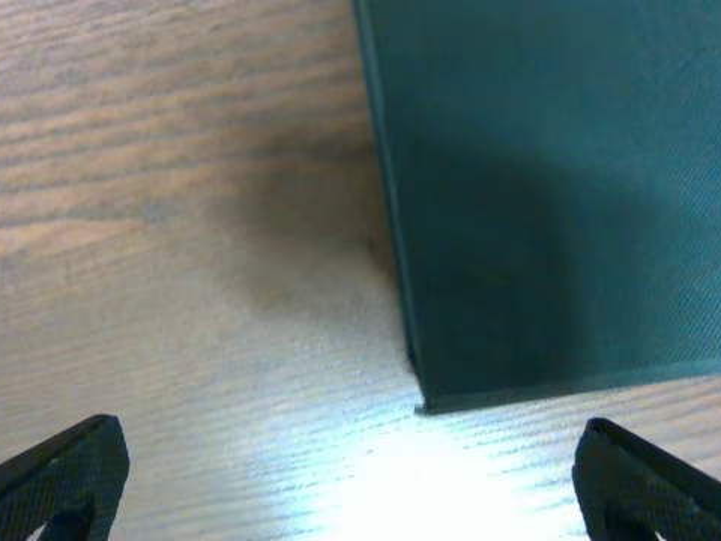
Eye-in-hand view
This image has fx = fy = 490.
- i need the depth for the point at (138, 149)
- Its depth is about 21.4 centimeters.
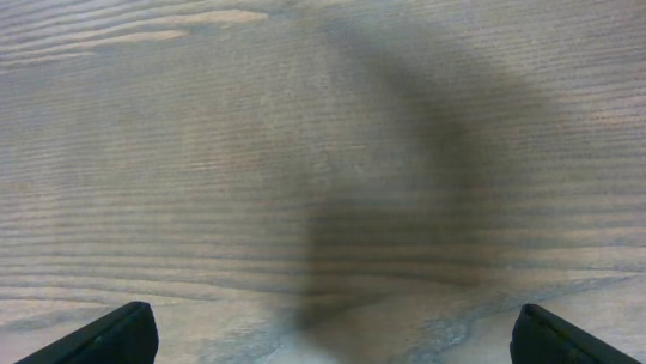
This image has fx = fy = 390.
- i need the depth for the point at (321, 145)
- Its depth is about 22.1 centimeters.
